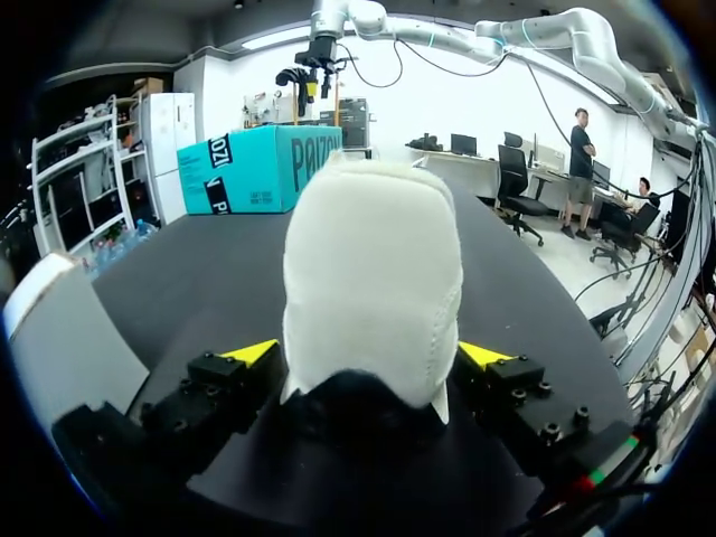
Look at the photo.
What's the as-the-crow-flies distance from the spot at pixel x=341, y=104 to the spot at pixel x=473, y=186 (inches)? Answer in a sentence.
The actual distance between the spot at pixel x=341, y=104 and the spot at pixel x=473, y=186 is close to 83.5 inches.
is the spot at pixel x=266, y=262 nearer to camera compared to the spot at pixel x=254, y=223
Yes.
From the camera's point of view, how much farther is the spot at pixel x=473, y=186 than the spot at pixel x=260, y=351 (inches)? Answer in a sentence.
The camera's distance to the spot at pixel x=473, y=186 is greater than its distance to the spot at pixel x=260, y=351 by 115.2 inches.
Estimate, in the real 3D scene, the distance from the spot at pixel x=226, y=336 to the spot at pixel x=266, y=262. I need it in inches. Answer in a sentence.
Measured point to point, the spot at pixel x=226, y=336 and the spot at pixel x=266, y=262 are 4.4 inches apart.
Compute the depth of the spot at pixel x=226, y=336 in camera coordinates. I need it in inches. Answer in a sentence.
From the look of it, the spot at pixel x=226, y=336 is 6.1 inches from the camera.
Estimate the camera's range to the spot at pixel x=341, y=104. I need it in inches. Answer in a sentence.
The spot at pixel x=341, y=104 appears at a camera distance of 94.2 inches.
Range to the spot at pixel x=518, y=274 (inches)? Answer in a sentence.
The depth of the spot at pixel x=518, y=274 is 9.1 inches.
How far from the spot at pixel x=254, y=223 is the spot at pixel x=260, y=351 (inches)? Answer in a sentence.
Taking depth into account, the spot at pixel x=260, y=351 and the spot at pixel x=254, y=223 are 12.8 inches apart.
